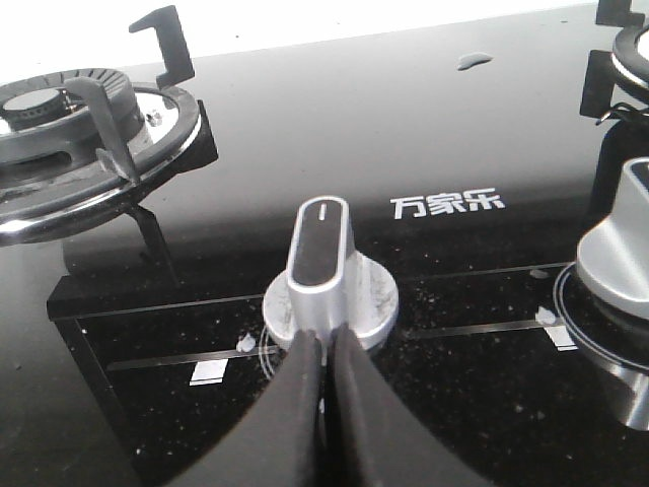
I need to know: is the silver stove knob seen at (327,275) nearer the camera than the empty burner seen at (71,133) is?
Yes
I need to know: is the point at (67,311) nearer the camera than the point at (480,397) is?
No
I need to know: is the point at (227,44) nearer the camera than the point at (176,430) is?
No
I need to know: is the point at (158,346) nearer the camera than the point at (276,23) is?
Yes
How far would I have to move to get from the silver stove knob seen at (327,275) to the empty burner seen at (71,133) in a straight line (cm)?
Estimated: 23.1 cm.
